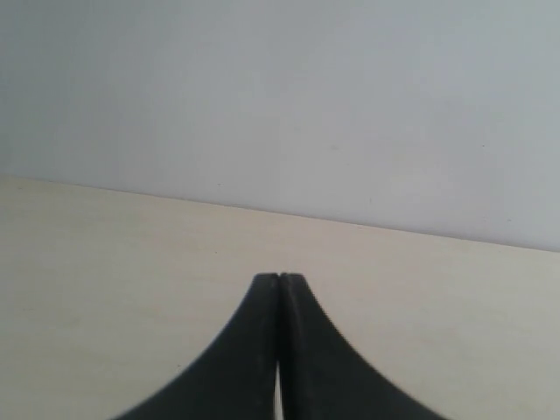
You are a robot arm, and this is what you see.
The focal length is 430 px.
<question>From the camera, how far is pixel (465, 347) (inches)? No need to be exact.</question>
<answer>About 19 inches.</answer>
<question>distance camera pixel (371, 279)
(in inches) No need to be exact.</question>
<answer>About 23 inches.</answer>
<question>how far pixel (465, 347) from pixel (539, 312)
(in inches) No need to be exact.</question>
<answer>About 7 inches.</answer>
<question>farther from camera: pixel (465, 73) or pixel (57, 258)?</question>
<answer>Pixel (465, 73).</answer>
